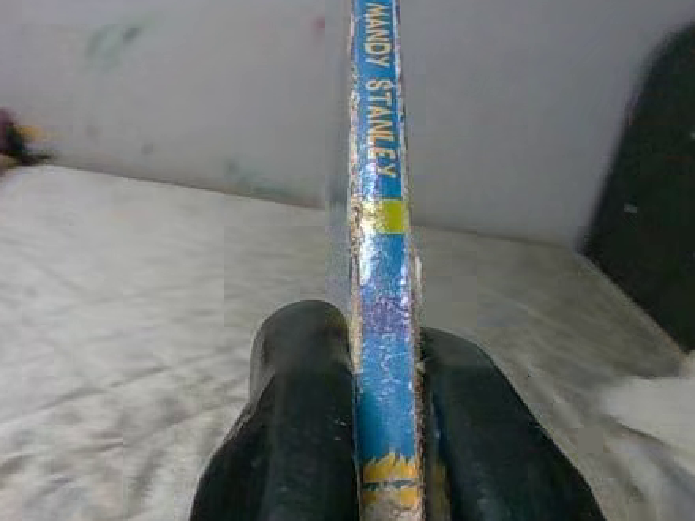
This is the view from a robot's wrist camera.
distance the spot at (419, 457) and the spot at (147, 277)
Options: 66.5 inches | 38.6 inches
38.6 inches
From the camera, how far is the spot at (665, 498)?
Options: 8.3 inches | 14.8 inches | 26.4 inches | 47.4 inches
26.4 inches
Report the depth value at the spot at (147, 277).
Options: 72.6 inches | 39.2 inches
39.2 inches
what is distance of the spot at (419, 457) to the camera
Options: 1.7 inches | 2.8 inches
2.8 inches
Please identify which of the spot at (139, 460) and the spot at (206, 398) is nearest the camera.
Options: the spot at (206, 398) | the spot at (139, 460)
the spot at (139, 460)
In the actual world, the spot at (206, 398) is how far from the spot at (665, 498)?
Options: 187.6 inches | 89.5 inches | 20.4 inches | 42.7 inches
20.4 inches
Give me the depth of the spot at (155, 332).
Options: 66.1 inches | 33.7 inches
33.7 inches
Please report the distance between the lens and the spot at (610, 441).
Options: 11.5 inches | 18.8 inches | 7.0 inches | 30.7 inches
30.7 inches
